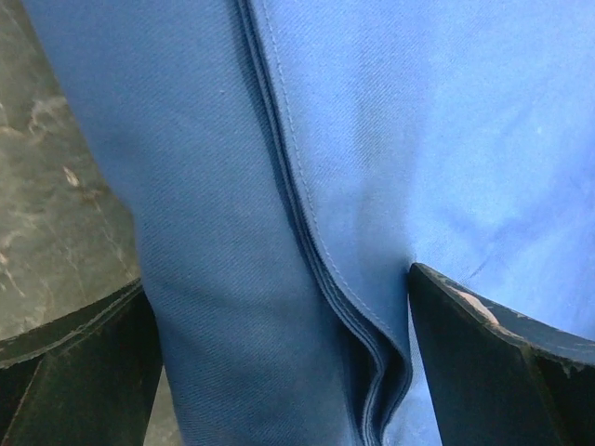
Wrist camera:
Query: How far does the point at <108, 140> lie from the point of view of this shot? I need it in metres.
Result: 0.089 metres
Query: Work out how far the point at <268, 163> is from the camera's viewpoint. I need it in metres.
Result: 0.094 metres
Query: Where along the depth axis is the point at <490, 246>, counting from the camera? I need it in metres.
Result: 0.184 metres
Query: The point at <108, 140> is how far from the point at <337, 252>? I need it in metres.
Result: 0.064 metres
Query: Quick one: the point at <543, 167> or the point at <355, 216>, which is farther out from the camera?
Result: The point at <543, 167>
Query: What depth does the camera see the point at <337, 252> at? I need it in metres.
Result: 0.113 metres
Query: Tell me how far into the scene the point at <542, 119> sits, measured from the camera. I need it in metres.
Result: 0.183 metres
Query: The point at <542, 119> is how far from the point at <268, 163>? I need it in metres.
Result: 0.153 metres
